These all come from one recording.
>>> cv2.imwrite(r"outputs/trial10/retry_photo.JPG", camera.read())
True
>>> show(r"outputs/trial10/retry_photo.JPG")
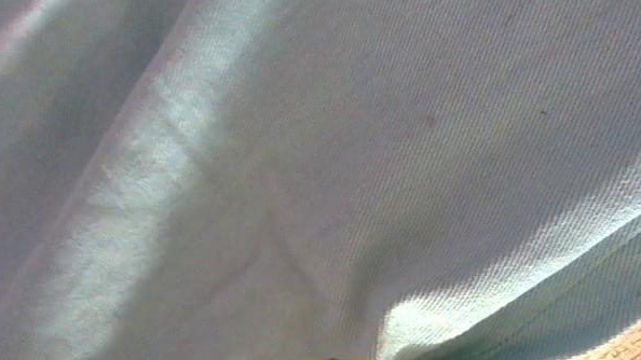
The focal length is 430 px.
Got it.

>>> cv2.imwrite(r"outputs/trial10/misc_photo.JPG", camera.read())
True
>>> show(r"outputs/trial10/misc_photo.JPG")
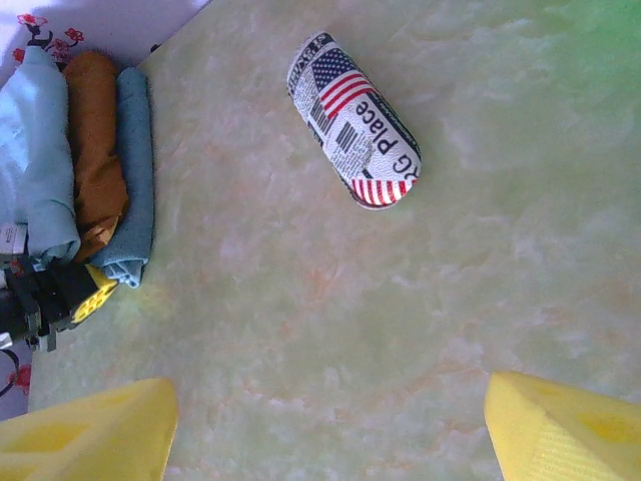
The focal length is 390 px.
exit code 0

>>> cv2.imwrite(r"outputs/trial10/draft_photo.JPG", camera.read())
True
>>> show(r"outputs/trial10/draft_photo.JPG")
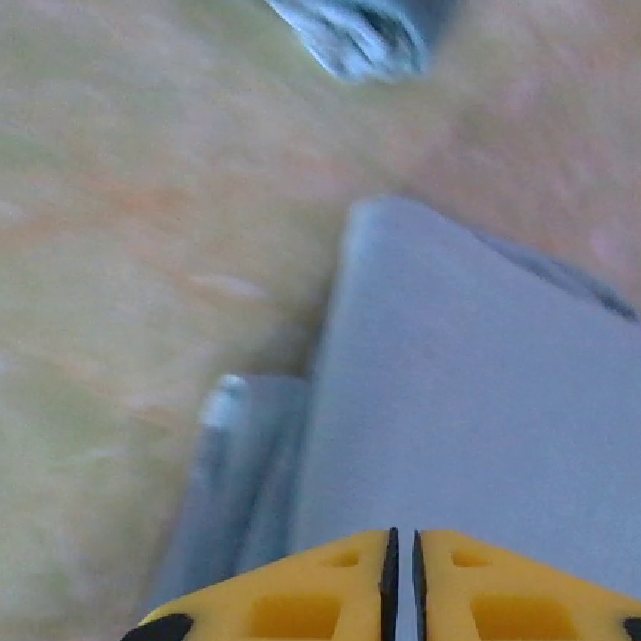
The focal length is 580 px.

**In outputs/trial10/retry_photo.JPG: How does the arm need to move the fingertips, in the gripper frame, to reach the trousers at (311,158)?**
Left: 1.0 cm, then up: 1.4 cm, then forward: 8.5 cm

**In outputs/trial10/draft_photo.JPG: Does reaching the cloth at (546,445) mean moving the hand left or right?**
Right

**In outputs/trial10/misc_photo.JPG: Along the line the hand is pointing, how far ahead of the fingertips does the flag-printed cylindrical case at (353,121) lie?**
Approximately 20.3 cm

